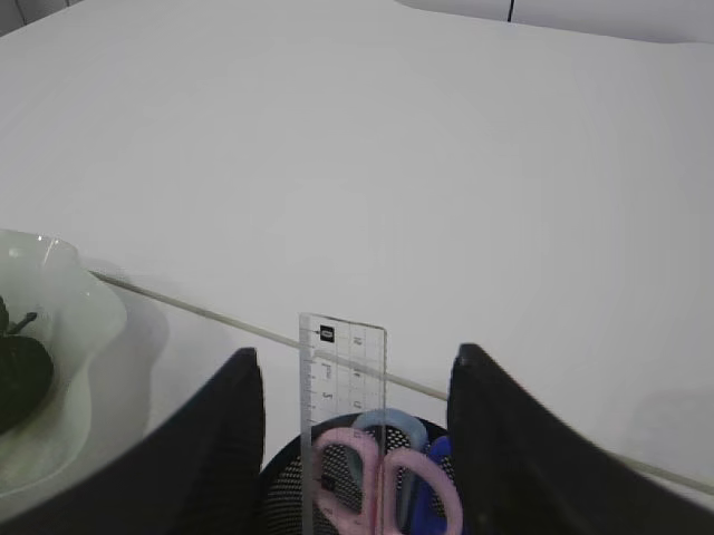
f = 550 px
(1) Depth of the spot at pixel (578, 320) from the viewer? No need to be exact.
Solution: Close to 14in.
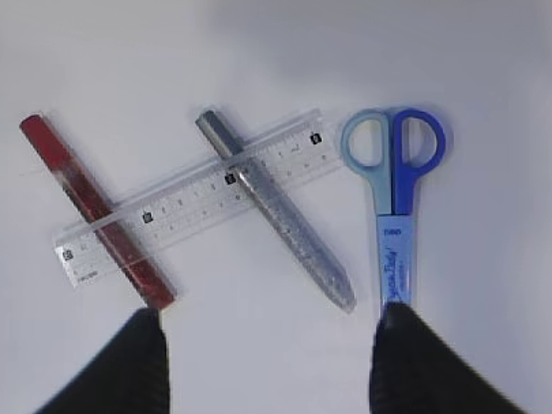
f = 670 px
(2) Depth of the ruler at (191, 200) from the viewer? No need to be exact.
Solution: Close to 14in.
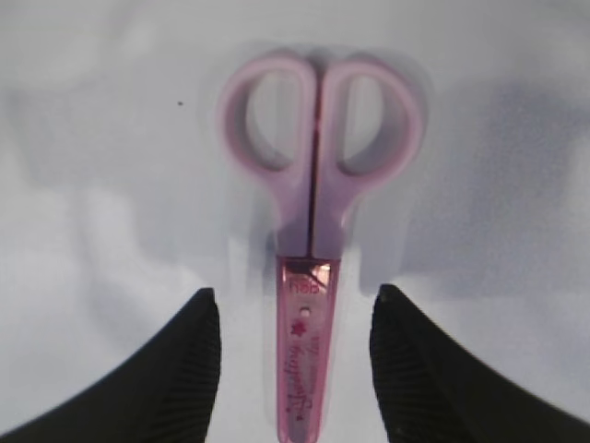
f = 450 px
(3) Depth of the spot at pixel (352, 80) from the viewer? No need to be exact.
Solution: Close to 5in.
